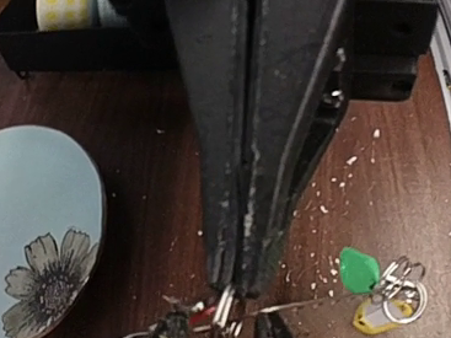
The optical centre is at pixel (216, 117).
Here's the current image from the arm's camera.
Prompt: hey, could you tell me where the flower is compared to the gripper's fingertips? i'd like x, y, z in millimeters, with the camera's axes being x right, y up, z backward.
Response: [-127, -73, -177]

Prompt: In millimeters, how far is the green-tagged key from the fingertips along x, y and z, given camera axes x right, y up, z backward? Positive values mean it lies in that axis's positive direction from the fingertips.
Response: [94, -48, -159]

